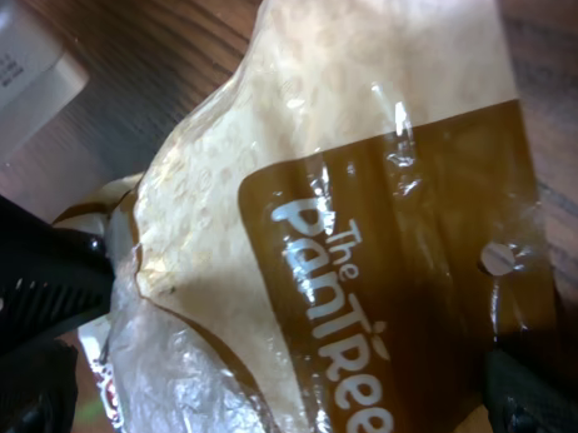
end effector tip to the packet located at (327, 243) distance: 1.2 in.
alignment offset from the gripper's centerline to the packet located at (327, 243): Right 0.4 in; up 0.9 in.
